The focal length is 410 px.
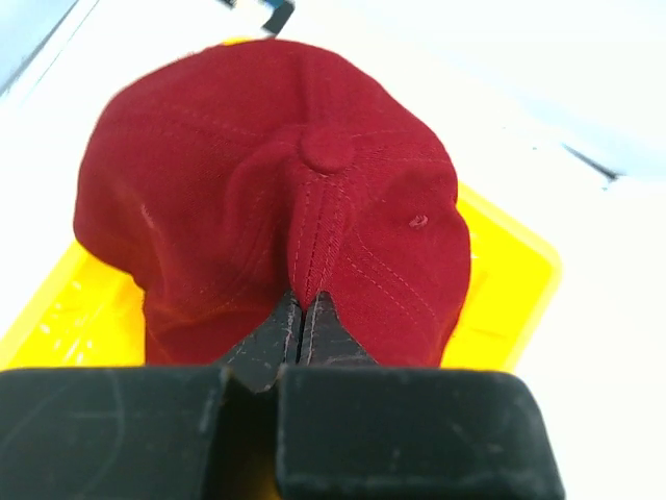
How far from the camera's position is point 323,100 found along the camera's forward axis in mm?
137

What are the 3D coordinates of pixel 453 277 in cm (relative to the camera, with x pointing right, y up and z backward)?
(5.0, -0.9, -15.8)

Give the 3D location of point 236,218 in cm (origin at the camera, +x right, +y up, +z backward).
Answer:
(-2.8, 1.1, -12.7)

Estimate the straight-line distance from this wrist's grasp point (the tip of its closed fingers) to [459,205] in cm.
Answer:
13.8

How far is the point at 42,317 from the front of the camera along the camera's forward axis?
20.9 cm

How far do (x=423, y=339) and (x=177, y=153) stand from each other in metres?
0.105

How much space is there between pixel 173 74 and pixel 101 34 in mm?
195

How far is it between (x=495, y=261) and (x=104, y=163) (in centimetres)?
23.4

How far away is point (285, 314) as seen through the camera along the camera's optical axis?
11.6 centimetres

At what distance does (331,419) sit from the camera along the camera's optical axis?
0.032 metres

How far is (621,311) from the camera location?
320 millimetres

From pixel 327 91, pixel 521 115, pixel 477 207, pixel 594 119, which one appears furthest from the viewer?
pixel 521 115

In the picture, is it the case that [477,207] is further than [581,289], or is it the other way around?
[581,289]

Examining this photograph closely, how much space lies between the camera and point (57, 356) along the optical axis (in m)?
0.246

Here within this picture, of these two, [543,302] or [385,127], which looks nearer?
[385,127]

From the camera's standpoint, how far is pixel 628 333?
1.047ft

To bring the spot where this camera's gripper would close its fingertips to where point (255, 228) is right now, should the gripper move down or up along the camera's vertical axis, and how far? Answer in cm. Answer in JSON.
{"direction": "up", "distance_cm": 2.5}

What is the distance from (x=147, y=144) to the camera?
0.444 ft

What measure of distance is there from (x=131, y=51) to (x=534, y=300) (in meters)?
0.317

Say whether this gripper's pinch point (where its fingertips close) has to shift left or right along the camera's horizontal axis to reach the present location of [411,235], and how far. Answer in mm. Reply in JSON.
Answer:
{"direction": "right", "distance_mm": 36}

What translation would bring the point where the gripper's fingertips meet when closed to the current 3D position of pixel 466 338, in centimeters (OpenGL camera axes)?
(10.2, -4.0, -12.7)

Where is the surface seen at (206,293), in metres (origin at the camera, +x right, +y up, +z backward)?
(-0.038, -0.013, -0.132)

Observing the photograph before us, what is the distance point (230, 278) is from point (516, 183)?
268mm

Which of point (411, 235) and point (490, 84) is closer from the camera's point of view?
point (411, 235)

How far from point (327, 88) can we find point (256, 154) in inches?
1.45

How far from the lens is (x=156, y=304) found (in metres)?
0.145

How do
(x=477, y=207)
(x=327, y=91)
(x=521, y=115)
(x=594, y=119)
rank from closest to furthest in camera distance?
(x=327, y=91)
(x=477, y=207)
(x=594, y=119)
(x=521, y=115)
